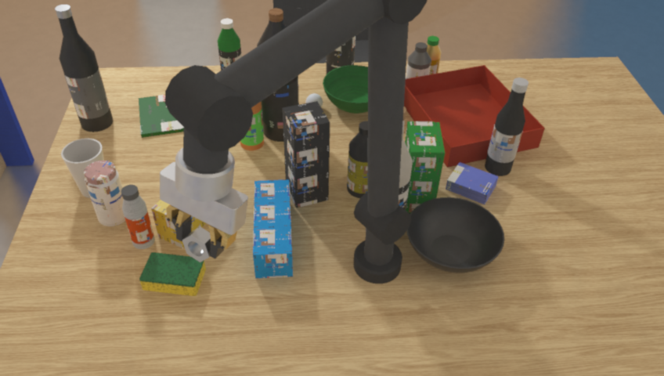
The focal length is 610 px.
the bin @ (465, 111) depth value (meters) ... 1.55
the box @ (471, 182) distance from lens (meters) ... 1.32
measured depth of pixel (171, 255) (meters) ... 1.15
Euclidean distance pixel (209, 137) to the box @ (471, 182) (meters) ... 0.79
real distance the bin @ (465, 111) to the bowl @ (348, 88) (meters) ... 0.31
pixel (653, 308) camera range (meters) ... 1.12
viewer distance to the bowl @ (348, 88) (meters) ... 1.60
